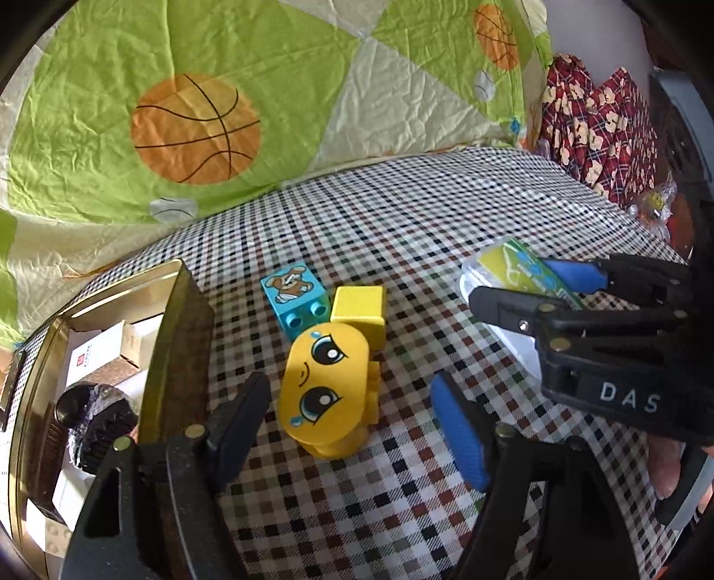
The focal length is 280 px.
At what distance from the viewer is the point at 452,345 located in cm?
15.6

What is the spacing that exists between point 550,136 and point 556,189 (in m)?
0.35

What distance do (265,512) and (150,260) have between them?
0.33m

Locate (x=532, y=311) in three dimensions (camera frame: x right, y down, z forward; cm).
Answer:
(7.3, 0.3, 9.1)

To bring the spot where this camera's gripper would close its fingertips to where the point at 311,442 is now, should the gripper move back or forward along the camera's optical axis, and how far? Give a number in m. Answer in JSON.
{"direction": "back", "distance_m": 0.033}

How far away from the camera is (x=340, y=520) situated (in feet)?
0.31

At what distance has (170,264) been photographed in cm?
16.9

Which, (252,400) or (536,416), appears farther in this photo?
(536,416)

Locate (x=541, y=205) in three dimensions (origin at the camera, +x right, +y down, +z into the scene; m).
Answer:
(0.249, -0.129, 0.271)

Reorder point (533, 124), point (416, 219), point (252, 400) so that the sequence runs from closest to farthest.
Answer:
point (252, 400) < point (416, 219) < point (533, 124)

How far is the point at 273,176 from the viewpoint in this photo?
12.88 inches

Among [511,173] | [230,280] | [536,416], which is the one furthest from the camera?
[511,173]

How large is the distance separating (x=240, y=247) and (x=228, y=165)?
0.12m

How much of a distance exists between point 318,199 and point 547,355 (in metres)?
0.31

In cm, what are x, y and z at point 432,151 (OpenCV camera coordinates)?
(14.3, -26.3, 40.0)

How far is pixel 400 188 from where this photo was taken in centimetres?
31.3

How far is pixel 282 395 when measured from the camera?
113mm

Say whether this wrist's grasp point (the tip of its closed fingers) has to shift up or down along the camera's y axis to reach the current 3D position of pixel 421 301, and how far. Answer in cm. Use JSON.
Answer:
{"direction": "up", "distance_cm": 3.7}

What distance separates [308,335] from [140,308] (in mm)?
175

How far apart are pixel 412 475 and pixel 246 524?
85 millimetres

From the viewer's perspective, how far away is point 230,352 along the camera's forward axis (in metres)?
0.17

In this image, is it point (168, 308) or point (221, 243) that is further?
point (221, 243)

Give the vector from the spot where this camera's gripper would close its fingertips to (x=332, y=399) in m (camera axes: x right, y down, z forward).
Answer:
(-0.007, 0.005, -0.021)

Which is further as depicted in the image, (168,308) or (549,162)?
(549,162)

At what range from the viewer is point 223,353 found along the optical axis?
173 millimetres

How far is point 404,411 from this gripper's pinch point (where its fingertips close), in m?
0.04

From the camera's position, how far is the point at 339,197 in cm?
31.2
